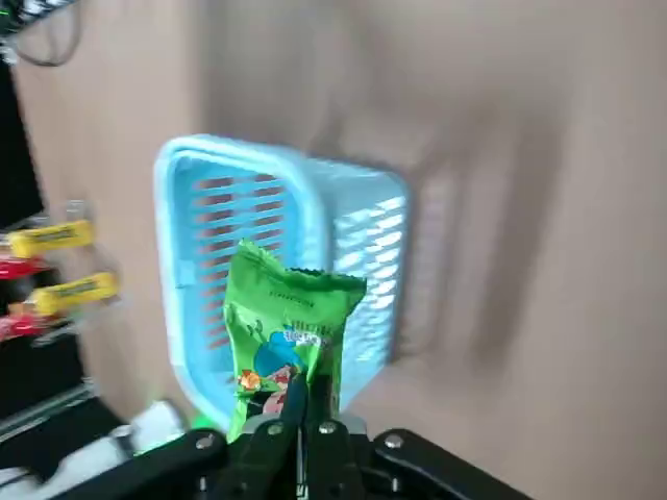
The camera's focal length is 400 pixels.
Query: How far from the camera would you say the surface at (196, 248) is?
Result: 45.8 centimetres
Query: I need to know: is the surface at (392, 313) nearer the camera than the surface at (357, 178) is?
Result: No
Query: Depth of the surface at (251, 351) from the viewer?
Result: 15.5 centimetres
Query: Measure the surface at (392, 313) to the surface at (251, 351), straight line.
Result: 34.1 centimetres
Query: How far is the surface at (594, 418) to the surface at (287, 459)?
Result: 38.1 centimetres
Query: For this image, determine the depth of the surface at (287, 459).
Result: 10.1 centimetres
